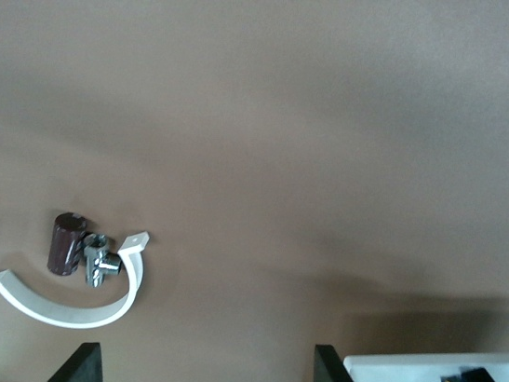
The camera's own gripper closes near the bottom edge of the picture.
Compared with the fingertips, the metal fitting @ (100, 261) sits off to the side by 12.3cm left.
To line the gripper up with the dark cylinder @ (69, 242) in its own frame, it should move 14.4cm left and 3.2cm up.
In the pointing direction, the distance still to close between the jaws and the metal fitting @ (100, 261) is 20.4cm.
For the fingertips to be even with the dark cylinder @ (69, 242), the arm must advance 18.4cm.
